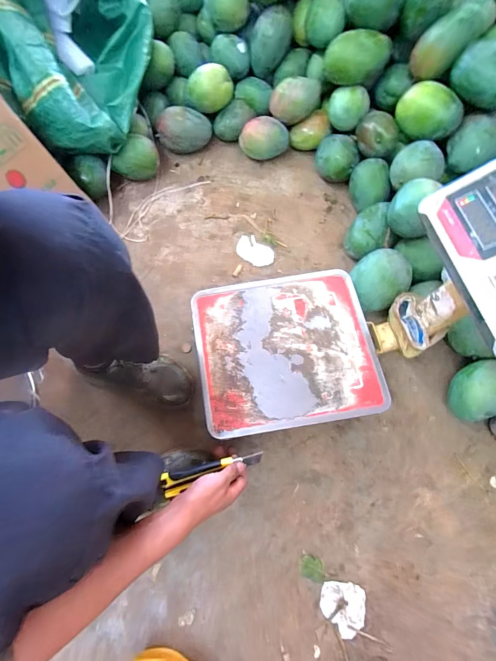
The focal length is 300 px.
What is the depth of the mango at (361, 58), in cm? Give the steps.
Edges: (322, 56), (391, 56)
True size across the view ≈ 16.6 cm
Size in pixels = 391 − 322 = 69 px
Depth = focal length × true size / size in pixels = 300 × 16.6 / 69 = 72.2 cm
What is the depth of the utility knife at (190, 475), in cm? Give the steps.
Edges: (162, 494), (262, 452)
True size across the view ≈ 18.2 cm
Size in pixels = √((262 − 162)² + (494 − 452)²) = 108 px
Depth = focal length × true size / size in pixels = 300 × 18.2 / 108 = 50.6 cm
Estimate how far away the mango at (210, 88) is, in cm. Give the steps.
Edges: (210, 62), (210, 114)
True size across the view ≈ 14.2 cm
Size in pixels = 114 − 62 = 52 px
Depth = focal length × true size / size in pixels = 300 × 14.2 / 52 = 81.9 cm
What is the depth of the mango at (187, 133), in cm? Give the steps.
Edges: (156, 130), (212, 130)
True size across the view ≈ 16.1 cm
Size in pixels = 212 − 156 = 56 px
Depth = focal length × true size / size in pixels = 300 × 16.1 / 56 = 86.2 cm
